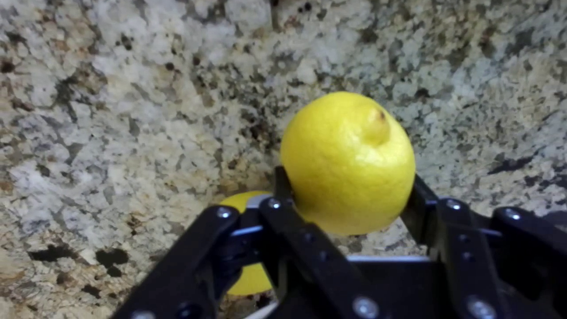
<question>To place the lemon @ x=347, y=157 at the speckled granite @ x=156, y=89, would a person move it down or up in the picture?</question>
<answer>up</answer>
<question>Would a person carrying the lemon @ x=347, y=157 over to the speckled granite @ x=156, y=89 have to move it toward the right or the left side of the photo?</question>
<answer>left</answer>
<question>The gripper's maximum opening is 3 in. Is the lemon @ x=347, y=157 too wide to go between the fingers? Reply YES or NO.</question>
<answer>NO</answer>
